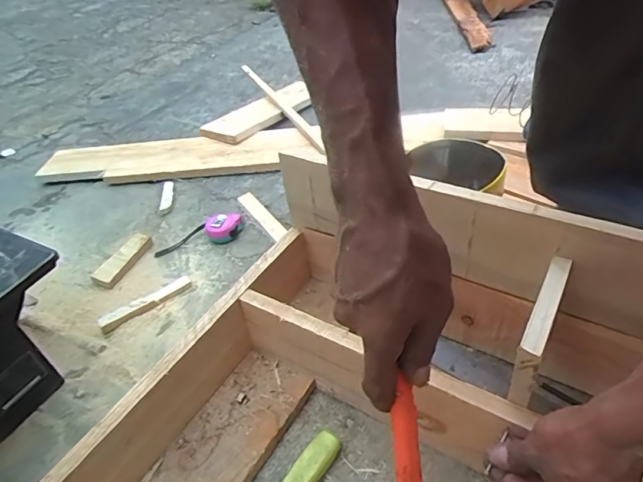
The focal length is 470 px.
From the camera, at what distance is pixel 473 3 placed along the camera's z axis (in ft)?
5.054

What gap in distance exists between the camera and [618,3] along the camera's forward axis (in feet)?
1.209

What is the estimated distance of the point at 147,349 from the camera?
66.1 centimetres

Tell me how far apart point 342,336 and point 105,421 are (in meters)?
0.247

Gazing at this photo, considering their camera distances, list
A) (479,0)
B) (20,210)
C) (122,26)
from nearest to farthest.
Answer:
(20,210) < (479,0) < (122,26)

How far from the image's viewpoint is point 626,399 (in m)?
0.298

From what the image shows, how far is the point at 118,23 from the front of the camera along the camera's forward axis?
1972 mm

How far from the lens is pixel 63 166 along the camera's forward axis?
999 millimetres

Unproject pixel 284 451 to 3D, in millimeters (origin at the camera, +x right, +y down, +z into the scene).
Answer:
(-43, 241, 534)

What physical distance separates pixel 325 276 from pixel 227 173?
1.307 ft

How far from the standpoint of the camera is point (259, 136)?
3.409 ft

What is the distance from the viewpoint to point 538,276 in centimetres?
47.8

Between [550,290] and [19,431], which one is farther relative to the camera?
[19,431]

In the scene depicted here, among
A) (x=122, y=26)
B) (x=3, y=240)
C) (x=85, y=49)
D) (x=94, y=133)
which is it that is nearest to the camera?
(x=3, y=240)

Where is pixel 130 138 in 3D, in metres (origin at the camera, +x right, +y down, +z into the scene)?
(-0.462, -0.247, 1.126)

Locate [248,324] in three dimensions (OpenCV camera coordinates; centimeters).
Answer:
(-9.1, 10.5, 58.3)

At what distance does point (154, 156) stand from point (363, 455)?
781 millimetres

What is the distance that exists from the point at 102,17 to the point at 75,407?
194.5 cm

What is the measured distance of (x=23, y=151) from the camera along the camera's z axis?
112.6cm

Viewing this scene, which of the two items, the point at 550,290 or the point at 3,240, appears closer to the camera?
the point at 550,290

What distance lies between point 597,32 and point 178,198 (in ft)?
2.470

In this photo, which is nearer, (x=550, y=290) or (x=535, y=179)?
(x=550, y=290)

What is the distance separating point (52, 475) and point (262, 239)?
0.477 meters
